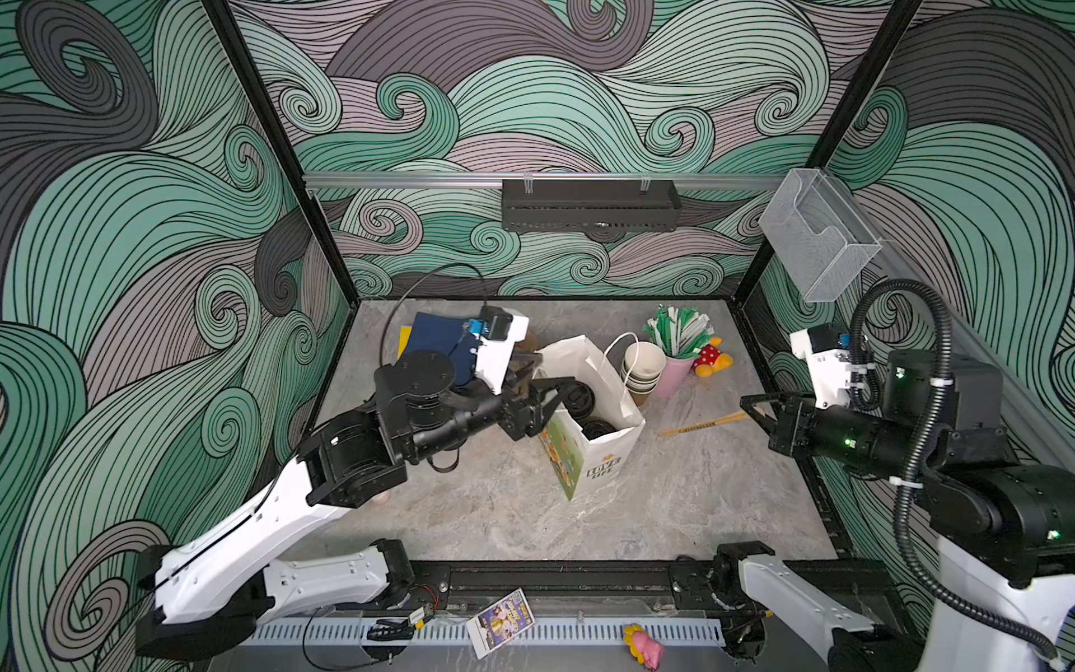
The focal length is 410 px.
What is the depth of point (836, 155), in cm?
89.5
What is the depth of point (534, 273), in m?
1.197
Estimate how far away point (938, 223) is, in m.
0.675
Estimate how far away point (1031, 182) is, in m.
0.552
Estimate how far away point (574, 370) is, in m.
0.903
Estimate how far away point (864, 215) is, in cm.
80.8
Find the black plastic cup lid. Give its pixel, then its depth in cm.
(602, 427), 82.5 cm
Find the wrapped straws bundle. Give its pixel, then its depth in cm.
(681, 334), 94.6 cm
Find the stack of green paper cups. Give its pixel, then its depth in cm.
(643, 375), 87.2 cm
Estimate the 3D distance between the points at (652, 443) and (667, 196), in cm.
58.3
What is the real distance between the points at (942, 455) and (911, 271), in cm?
53.7
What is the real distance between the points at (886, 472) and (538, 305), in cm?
91.8
